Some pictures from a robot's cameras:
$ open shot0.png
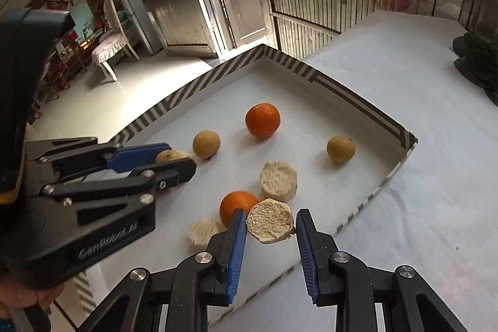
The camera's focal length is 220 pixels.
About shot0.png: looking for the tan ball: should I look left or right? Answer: right
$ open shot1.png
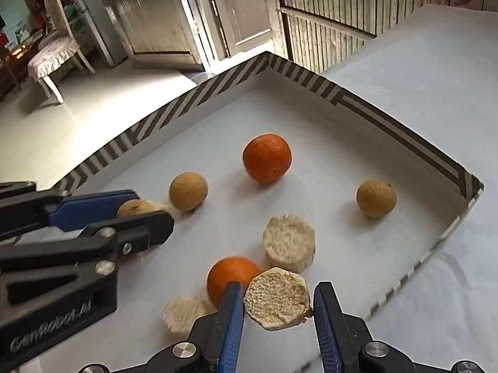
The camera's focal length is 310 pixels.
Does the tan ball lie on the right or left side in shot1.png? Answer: right
